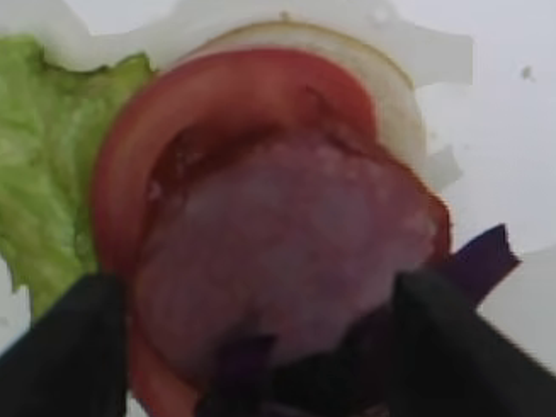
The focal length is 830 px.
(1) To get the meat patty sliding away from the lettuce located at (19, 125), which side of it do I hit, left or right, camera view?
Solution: Left
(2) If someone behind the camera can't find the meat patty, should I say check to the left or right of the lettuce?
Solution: Right
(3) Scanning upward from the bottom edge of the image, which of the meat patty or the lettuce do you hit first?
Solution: The meat patty
